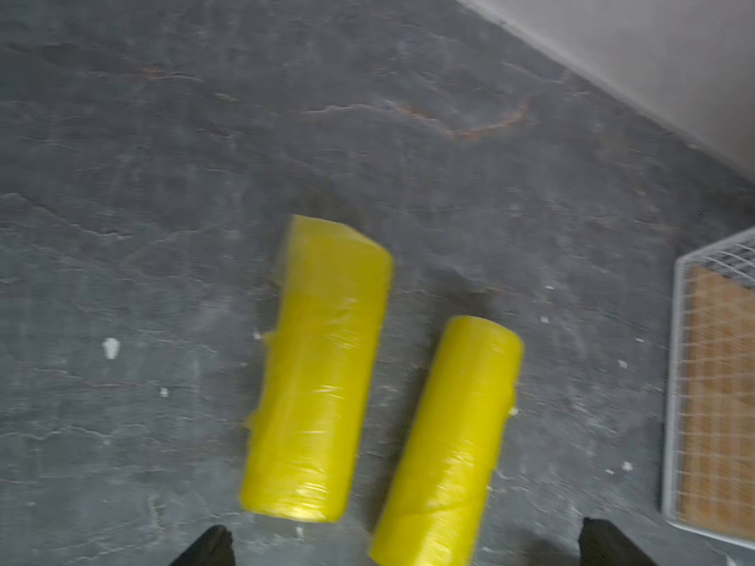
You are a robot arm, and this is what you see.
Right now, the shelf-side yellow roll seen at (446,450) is 11.8 cm from the gripper tips.
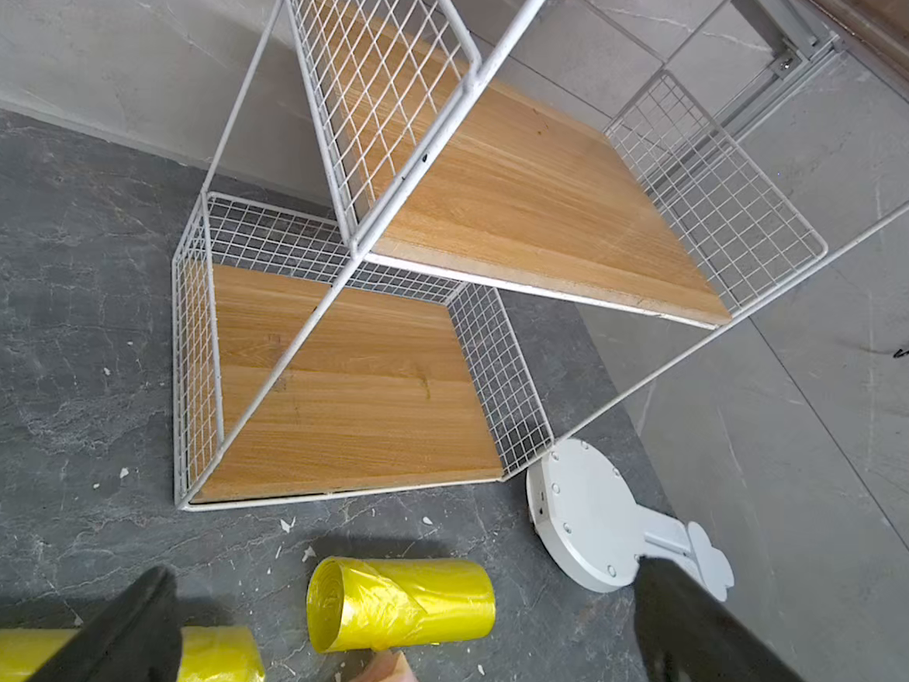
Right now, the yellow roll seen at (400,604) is 26.6 cm from the gripper tips.
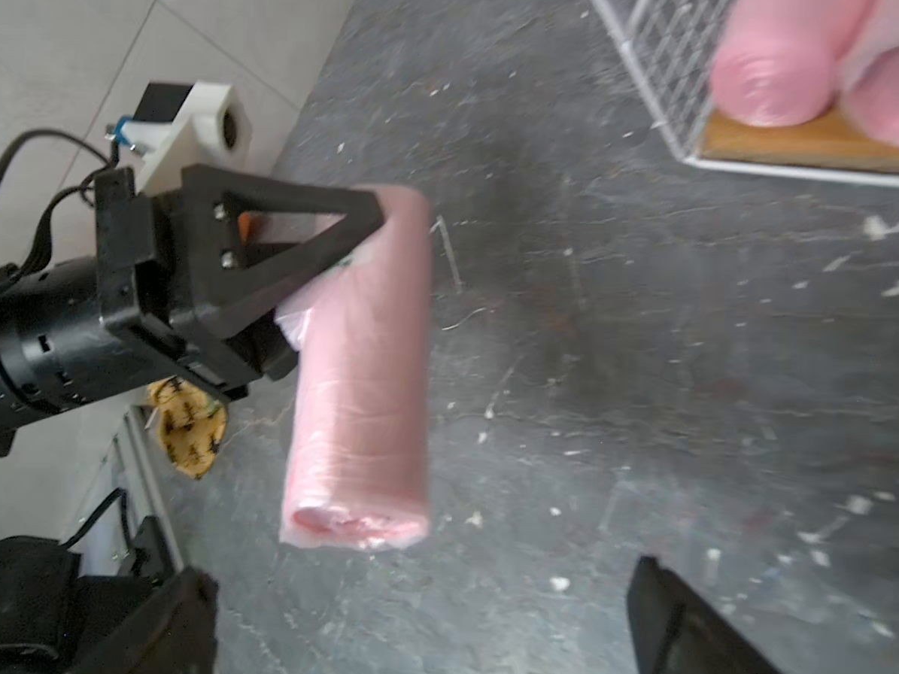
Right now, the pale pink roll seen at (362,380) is 9.2 cm from the gripper tips.
